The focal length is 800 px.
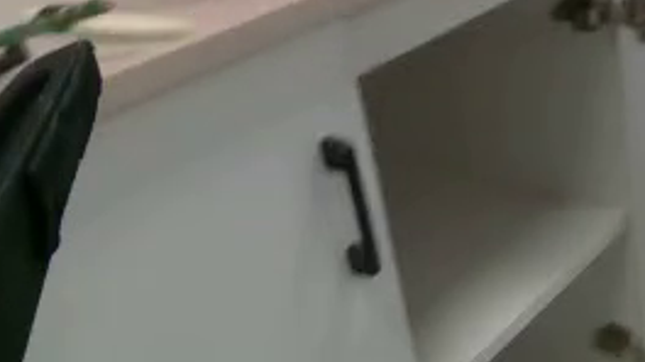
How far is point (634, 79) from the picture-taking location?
0.81m

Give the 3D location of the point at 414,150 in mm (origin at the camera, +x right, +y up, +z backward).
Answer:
(121, 41, -1057)

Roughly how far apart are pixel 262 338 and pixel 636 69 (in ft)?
1.65

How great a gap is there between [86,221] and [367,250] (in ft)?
0.67

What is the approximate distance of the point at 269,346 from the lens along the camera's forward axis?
1.751ft

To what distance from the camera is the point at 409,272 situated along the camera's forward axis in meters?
0.87

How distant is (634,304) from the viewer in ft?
3.05

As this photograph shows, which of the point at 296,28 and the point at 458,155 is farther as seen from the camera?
the point at 458,155

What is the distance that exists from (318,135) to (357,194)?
0.05m

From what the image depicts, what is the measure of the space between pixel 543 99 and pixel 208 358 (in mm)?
543

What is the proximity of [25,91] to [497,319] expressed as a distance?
2.294 feet

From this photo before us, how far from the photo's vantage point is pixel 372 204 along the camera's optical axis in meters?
0.57

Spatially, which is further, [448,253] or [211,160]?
[448,253]

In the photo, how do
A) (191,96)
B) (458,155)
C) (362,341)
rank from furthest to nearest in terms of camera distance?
(458,155) → (362,341) → (191,96)

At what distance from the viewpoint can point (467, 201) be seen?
980 mm

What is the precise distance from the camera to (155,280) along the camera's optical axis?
469mm

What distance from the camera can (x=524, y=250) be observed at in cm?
86.5

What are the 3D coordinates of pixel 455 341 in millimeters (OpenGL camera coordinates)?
(123, -147, -754)

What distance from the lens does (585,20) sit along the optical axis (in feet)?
2.65

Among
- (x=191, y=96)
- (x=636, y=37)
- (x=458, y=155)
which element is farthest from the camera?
(x=458, y=155)

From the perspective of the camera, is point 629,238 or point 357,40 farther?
point 629,238

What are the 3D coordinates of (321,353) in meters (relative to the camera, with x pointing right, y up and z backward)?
(-0.001, -0.118, -0.565)

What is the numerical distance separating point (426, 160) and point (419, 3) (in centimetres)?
49.4
